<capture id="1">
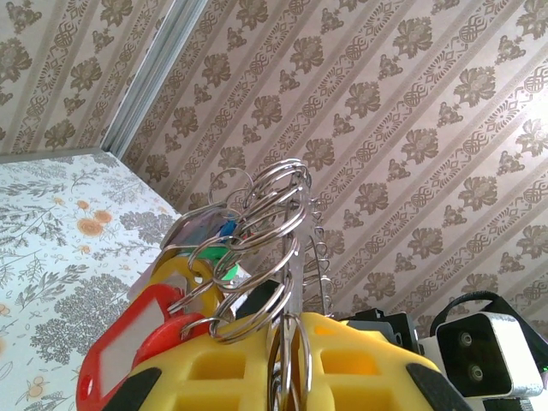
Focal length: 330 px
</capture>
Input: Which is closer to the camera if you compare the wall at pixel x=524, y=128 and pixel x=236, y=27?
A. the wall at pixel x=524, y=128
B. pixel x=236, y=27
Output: A. the wall at pixel x=524, y=128
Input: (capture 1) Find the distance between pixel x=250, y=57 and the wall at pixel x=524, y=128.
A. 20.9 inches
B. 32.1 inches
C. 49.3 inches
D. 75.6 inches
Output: A. 20.9 inches
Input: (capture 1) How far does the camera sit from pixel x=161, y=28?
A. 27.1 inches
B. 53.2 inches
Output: A. 27.1 inches
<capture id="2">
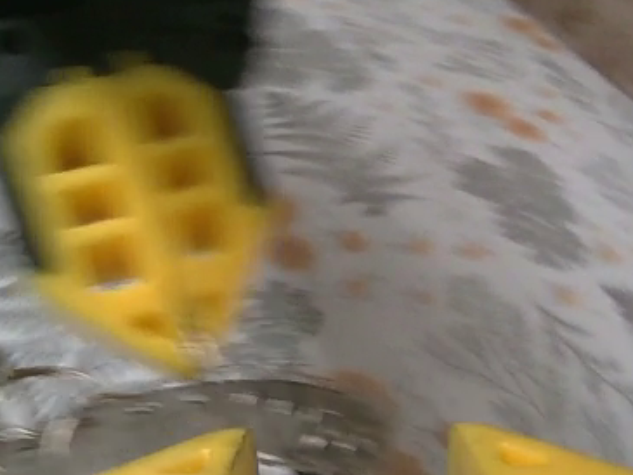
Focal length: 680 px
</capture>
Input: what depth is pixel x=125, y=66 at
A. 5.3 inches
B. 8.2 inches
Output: A. 5.3 inches
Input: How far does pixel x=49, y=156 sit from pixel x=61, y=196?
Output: 0.3 inches
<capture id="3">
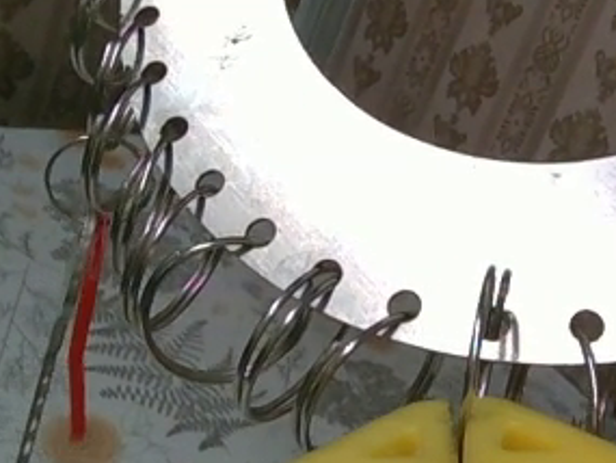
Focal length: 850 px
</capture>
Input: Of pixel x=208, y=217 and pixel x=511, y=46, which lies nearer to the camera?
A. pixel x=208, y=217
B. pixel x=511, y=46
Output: A. pixel x=208, y=217
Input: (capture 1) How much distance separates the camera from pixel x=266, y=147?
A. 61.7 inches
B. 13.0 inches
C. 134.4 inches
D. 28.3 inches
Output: D. 28.3 inches
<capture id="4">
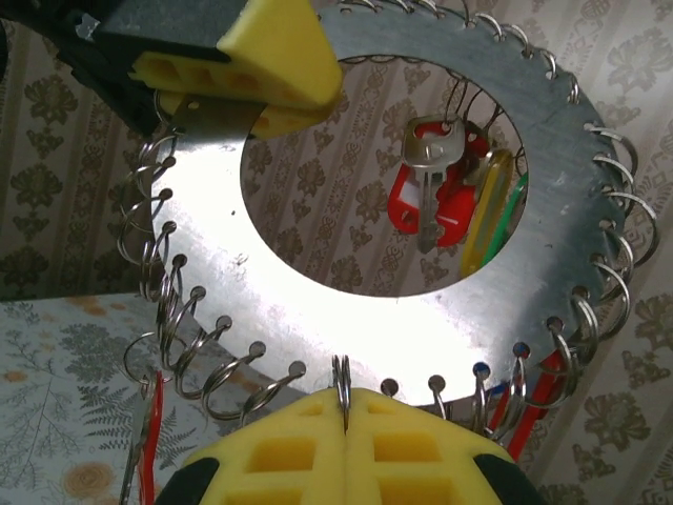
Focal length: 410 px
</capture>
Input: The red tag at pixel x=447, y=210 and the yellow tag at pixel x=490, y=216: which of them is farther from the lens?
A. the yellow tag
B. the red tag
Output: B. the red tag
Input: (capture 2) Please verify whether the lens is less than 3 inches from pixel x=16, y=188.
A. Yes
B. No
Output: B. No
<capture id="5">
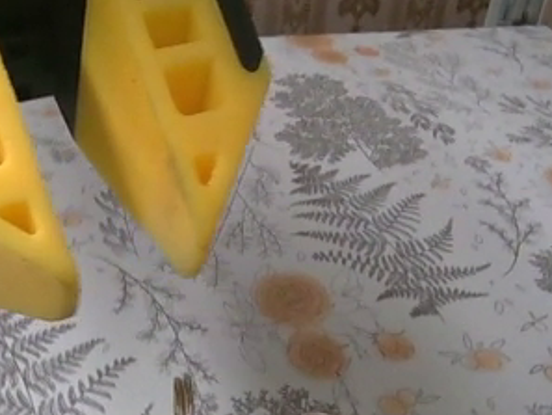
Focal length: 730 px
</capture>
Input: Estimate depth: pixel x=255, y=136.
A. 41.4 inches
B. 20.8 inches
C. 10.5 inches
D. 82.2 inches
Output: B. 20.8 inches
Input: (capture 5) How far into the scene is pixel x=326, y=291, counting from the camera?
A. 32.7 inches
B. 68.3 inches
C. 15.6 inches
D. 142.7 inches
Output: C. 15.6 inches
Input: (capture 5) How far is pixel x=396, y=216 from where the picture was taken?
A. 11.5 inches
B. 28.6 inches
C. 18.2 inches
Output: C. 18.2 inches
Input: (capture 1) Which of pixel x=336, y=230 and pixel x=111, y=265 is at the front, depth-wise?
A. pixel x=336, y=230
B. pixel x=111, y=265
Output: B. pixel x=111, y=265
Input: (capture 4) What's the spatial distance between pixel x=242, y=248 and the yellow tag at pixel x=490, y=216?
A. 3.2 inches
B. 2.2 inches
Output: A. 3.2 inches
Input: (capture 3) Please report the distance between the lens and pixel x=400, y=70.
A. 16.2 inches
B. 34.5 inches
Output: B. 34.5 inches
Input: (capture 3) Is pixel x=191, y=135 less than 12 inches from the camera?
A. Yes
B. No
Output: A. Yes
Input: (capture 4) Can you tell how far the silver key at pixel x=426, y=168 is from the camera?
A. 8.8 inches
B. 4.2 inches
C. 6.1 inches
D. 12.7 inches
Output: C. 6.1 inches
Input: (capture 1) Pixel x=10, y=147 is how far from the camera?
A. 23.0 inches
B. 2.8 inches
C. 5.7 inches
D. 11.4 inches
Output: A. 23.0 inches
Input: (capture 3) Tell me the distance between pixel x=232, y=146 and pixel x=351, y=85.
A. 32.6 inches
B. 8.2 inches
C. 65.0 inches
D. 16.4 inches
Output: A. 32.6 inches
